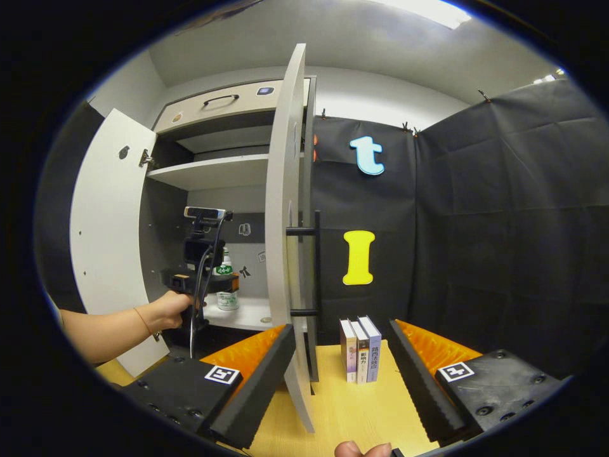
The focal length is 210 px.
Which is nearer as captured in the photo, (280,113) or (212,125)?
(280,113)

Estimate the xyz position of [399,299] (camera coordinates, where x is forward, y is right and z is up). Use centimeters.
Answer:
(102.1, 53.7, -47.0)

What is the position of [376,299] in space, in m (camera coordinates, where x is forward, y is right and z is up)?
(1.028, 0.393, -0.454)

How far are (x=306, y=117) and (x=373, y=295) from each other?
40.15 inches

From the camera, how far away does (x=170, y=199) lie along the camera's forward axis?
629mm

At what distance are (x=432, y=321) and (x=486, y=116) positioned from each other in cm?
122.1

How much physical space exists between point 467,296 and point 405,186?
76.7 cm

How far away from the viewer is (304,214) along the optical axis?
0.412 meters

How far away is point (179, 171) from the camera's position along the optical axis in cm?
49.3

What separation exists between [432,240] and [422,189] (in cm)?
34.8

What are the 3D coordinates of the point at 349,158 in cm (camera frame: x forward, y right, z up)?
(106.7, 24.4, 44.7)

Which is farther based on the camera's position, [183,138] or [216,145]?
[216,145]

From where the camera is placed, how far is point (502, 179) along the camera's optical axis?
499 millimetres

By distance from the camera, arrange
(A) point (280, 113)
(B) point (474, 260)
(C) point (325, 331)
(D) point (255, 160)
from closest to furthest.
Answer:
1. (A) point (280, 113)
2. (D) point (255, 160)
3. (B) point (474, 260)
4. (C) point (325, 331)

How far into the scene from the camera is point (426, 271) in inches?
35.85

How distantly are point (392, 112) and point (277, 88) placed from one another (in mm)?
2292

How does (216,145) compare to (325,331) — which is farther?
(325,331)

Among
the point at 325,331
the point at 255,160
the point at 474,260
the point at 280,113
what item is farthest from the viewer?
the point at 325,331

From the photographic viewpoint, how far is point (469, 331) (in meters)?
0.553

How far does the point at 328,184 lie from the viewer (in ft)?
3.450

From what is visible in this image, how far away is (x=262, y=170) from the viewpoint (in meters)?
0.559

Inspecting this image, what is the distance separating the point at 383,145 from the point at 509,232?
914 millimetres

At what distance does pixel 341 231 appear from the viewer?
41.13 inches
